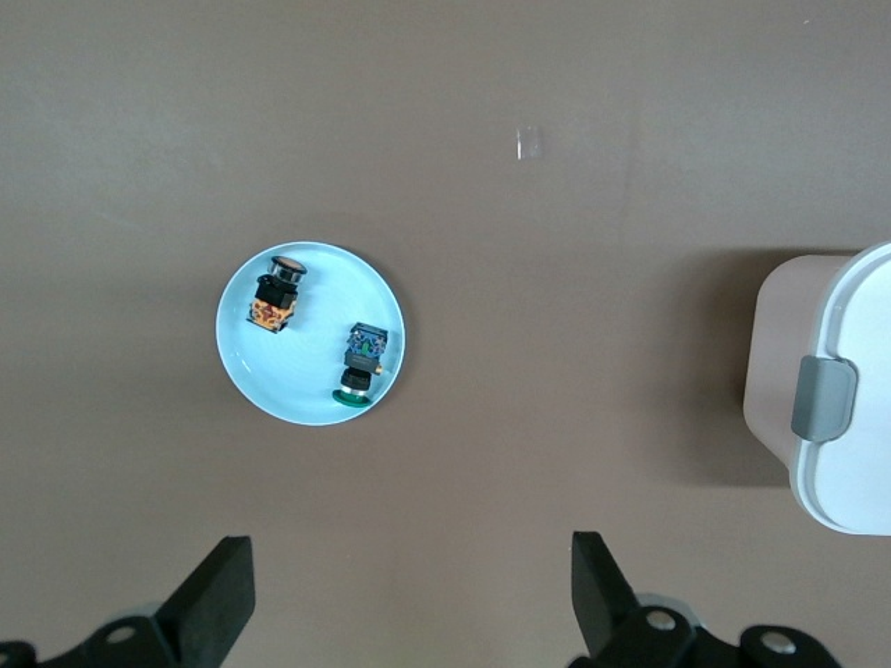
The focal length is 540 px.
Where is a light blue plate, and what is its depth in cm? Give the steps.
Location: (301, 380)
Endpoints: (216, 334), (404, 334)
Apparent size = 404 - 216 = 188 px
True size ≈ 18.5 cm
Distance = focal length × true size / apparent size = 540 × 18.5 / 188 = 53.1 cm
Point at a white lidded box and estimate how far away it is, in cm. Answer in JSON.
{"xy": [836, 404], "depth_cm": 39.8}
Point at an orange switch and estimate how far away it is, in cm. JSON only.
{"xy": [274, 298], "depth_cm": 50.8}
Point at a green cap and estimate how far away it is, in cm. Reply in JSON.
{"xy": [362, 361], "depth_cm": 51.8}
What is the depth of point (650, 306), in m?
0.537
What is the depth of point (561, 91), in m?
0.490
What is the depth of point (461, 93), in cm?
49.1
